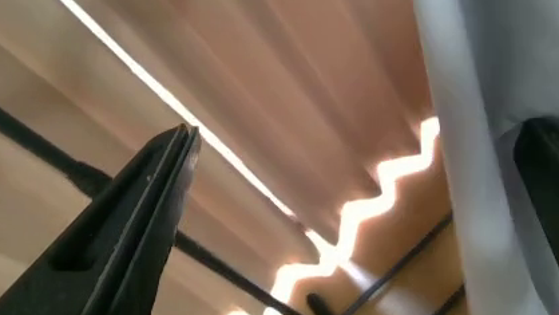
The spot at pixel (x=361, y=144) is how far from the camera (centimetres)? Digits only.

108.7

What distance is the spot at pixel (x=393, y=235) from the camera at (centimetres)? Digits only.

118.8

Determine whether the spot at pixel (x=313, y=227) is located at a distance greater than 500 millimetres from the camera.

Yes.

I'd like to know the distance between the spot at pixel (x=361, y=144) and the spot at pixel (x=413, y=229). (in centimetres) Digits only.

29.4

